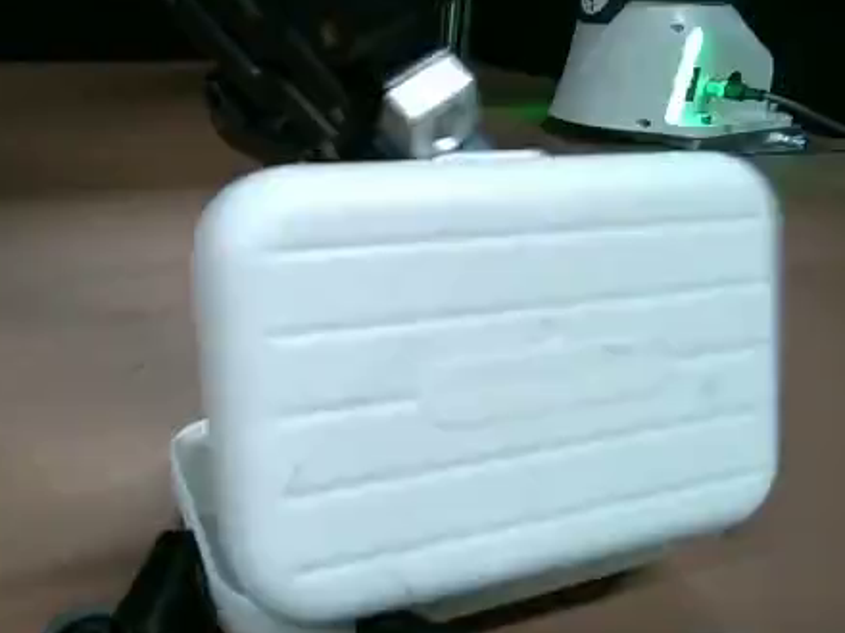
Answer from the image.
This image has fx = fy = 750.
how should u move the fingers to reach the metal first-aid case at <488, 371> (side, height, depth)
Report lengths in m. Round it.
0.03 m to the right, 0.05 m up and 0.03 m back
